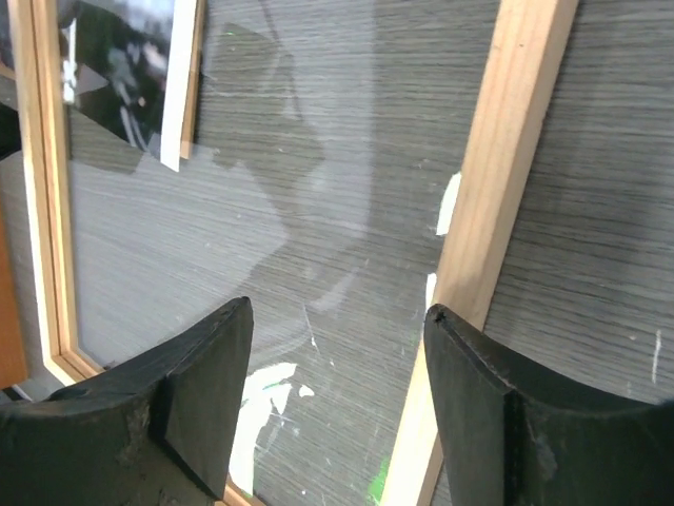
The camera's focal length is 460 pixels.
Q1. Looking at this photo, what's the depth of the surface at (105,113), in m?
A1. 0.286 metres

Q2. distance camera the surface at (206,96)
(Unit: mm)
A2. 233 millimetres

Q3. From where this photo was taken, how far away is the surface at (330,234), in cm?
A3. 20.2 centimetres

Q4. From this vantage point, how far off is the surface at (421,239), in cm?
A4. 17.5 centimetres

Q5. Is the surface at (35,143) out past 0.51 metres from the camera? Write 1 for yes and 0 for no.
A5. 0

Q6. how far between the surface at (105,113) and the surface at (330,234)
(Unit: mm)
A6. 183 millimetres

